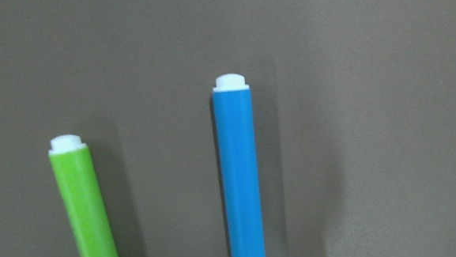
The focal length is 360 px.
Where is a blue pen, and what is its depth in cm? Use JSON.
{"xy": [231, 92], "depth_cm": 14.6}
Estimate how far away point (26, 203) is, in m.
0.166
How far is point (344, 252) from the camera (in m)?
0.179
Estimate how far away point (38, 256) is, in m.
0.172
